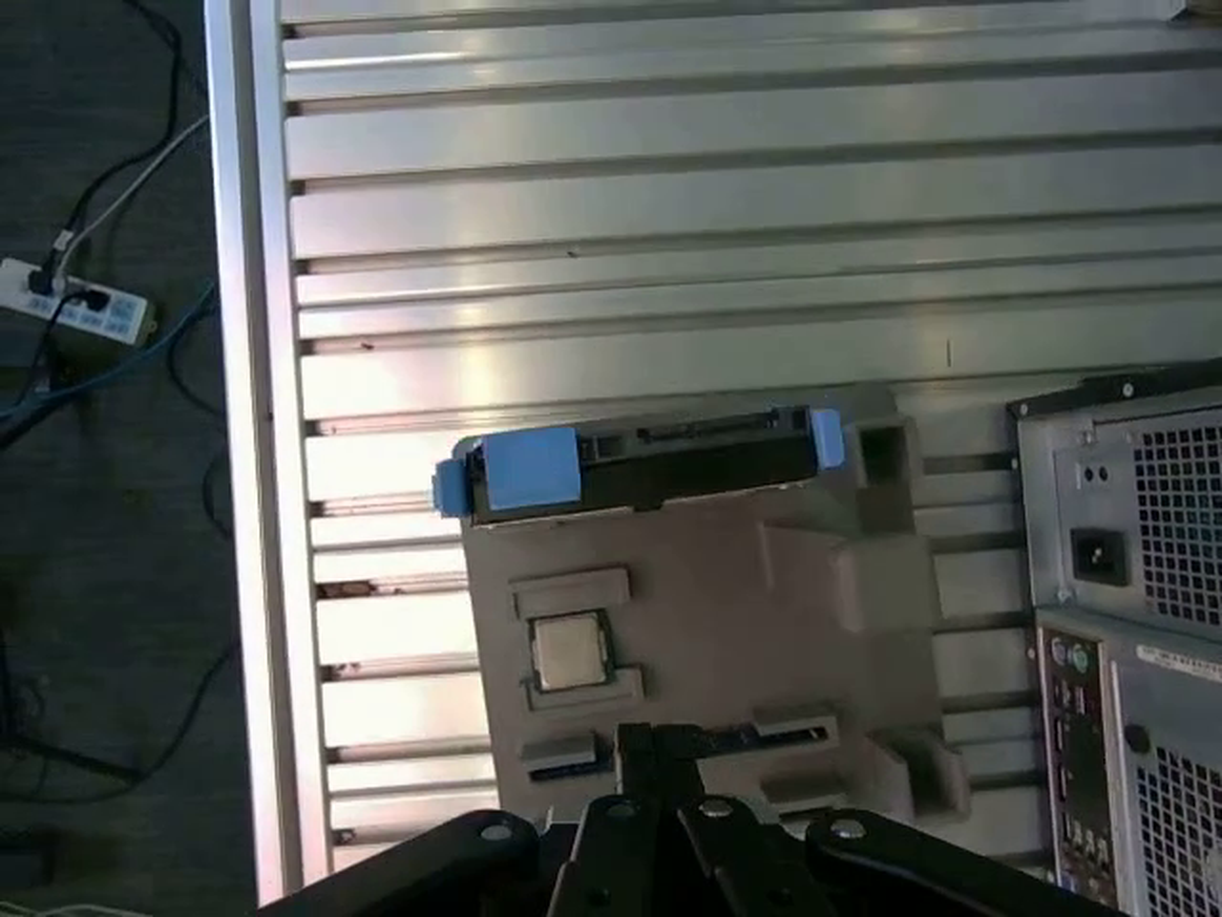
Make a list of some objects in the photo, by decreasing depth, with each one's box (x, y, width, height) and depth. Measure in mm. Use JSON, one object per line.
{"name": "black cable", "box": [38, 0, 149, 292], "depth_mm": 1212}
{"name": "black cable", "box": [200, 449, 33, 92], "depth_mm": 1192}
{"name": "white power strip", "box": [0, 258, 149, 88], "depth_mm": 1175}
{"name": "black cable", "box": [17, 678, 29, 50], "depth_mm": 1171}
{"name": "black blue RAM holder", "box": [433, 407, 413, 118], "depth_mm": 216}

